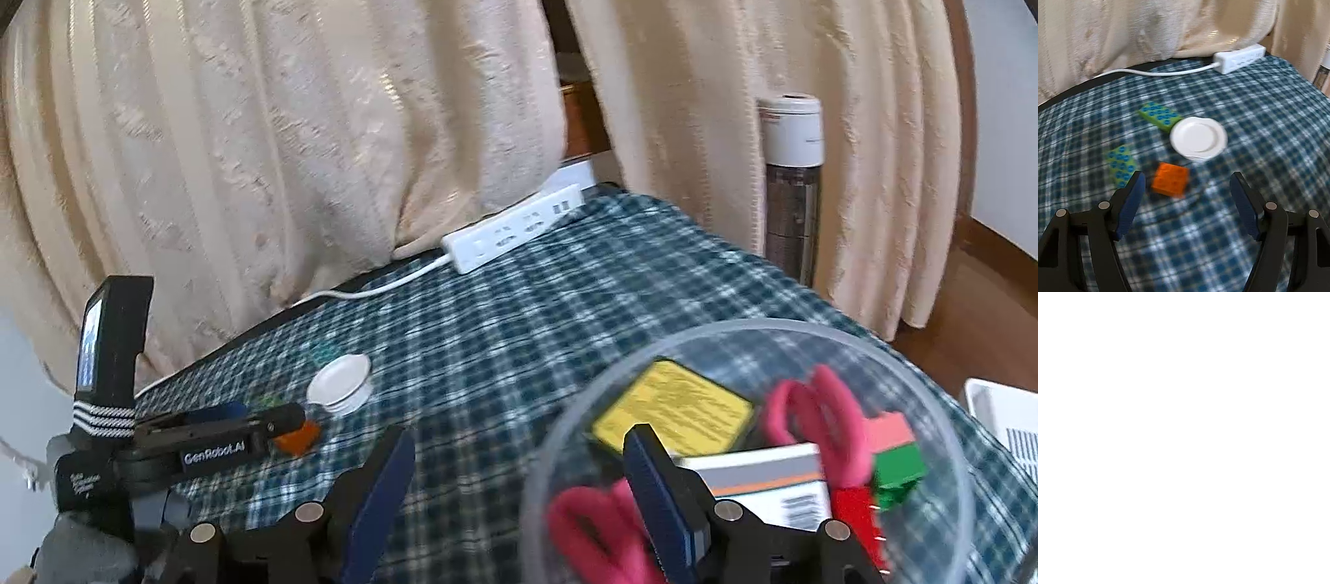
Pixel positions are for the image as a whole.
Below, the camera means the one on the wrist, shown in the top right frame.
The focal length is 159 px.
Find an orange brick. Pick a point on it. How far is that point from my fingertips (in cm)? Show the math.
Where the fingertips would meet: at (1186, 173), depth ≈ 13.1 cm
Orange brick: at (1170, 179), depth ≈ 15.8 cm
Ahead = object depth - fingertip depth = 15.8 - 13.1 = 2.7 cm
Right of the fingertips ≈ -1.6 cm
Down from the fingertips ≈ 1.4 cm
Distance = √(ahead² + right² + down²) = √(2.7² + (-1.6)² + 1.4²) = 3.4 cm
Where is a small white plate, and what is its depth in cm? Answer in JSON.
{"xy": [1199, 139], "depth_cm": 19.2}
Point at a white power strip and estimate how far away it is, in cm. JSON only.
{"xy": [1240, 58], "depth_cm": 32.7}
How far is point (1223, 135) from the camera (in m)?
0.19
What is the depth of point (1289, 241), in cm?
11.9
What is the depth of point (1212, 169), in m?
0.19
